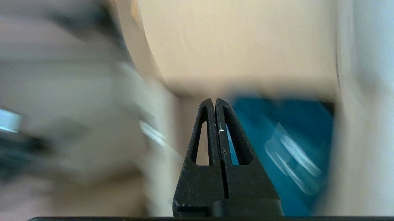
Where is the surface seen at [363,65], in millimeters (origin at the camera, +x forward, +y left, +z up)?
(229, -193, 53)

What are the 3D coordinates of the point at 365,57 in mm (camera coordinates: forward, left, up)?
(225, -192, 62)

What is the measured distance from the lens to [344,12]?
0.751ft

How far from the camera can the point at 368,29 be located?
215mm

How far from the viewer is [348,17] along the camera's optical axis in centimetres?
22.6

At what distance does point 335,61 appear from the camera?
0.794ft

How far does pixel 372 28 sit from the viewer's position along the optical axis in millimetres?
213

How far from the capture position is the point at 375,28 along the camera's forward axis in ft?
0.691

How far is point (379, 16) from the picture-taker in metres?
0.206

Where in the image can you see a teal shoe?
(286, 138)

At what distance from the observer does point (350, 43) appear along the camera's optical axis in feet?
0.765
